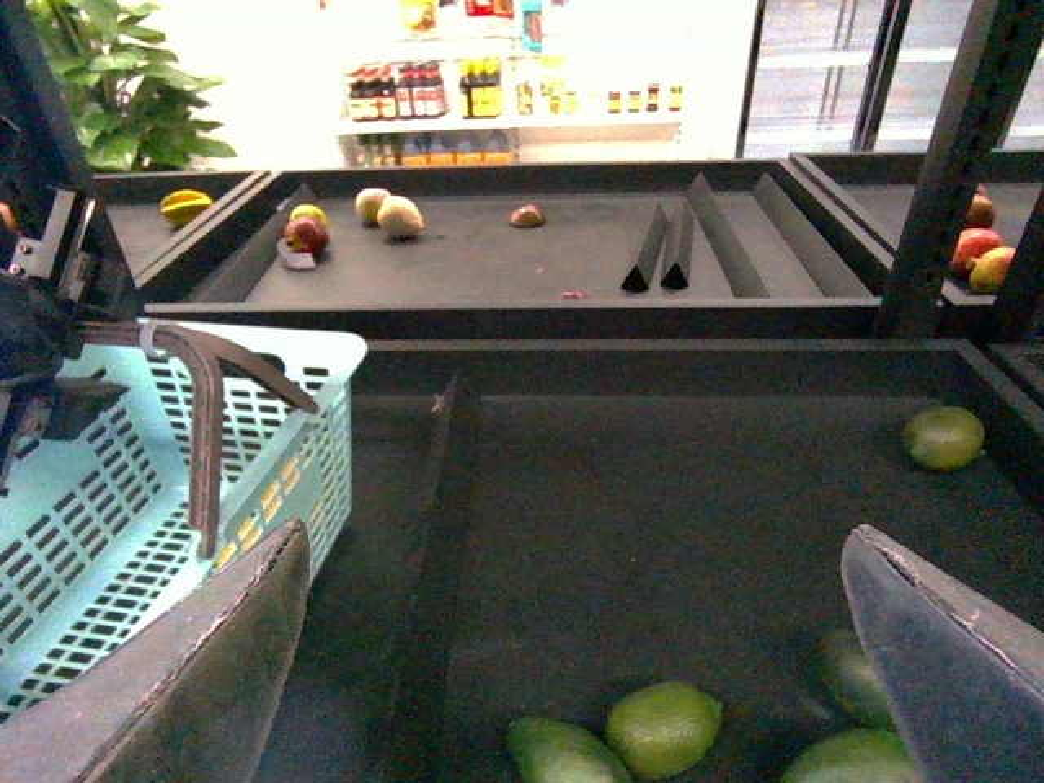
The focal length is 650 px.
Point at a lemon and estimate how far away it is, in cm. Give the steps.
Position in the image: (943, 436)
Edge pixels: (944, 406), (944, 470)
Size in the image = 470 - 406 = 64 px
Actual size ≈ 7.0 cm
Distance = focal length × actual size / size in the image = 650 × 7.0 / 64 = 71.1 cm
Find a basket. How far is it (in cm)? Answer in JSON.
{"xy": [100, 545], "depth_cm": 61.0}
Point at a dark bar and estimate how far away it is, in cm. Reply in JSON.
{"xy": [1002, 39], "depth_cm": 59.5}
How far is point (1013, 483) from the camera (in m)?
0.67
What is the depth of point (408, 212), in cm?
122.0
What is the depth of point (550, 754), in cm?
41.5
